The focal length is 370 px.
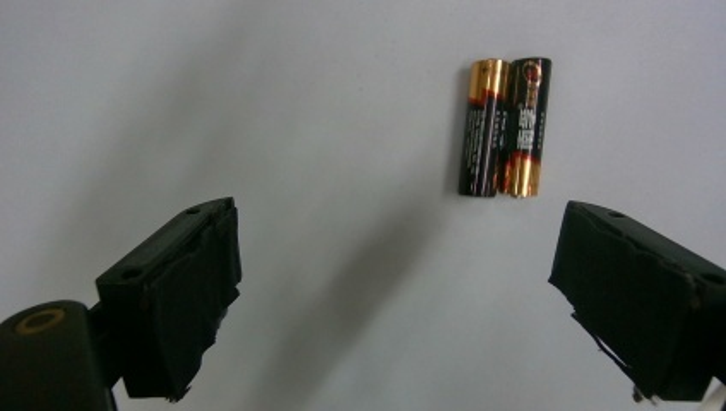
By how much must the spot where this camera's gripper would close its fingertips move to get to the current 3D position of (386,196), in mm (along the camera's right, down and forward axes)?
(0, -11, 35)

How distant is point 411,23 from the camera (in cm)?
13.9

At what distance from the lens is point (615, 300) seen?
7.5 centimetres

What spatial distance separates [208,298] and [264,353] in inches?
3.57

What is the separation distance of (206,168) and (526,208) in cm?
12.9

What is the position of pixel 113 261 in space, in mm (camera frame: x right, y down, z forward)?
(-103, 23, 153)

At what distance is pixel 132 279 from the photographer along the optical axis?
0.06m

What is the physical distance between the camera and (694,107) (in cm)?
14.3

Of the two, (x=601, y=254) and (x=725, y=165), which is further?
(x=725, y=165)

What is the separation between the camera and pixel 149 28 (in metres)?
0.14

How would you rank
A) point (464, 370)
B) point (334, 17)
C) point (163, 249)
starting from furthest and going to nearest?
point (464, 370) > point (334, 17) > point (163, 249)

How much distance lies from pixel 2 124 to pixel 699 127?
27.2 centimetres

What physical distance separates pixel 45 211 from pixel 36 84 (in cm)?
5.0

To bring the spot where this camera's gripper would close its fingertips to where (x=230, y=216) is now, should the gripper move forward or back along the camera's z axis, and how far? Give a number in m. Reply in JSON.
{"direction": "back", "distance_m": 0.023}

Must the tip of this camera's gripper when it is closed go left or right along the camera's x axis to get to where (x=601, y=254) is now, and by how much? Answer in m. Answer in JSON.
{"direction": "right", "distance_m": 0.041}

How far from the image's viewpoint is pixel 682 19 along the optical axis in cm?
13.8

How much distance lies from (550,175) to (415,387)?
10.6cm

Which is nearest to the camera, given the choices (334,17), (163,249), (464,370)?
(163,249)

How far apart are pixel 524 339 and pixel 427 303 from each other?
1.78 inches

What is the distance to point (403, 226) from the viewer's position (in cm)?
15.1

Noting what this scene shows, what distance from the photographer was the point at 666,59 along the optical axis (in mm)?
140

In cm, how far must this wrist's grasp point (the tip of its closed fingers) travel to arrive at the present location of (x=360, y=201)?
3.8

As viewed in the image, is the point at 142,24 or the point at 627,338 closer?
the point at 627,338

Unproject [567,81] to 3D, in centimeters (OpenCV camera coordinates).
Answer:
(7.9, -4.8, 14.2)

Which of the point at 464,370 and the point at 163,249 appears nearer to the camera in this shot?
the point at 163,249

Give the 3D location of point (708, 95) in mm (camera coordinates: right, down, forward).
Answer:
(133, -43, 142)

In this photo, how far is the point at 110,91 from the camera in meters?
0.14
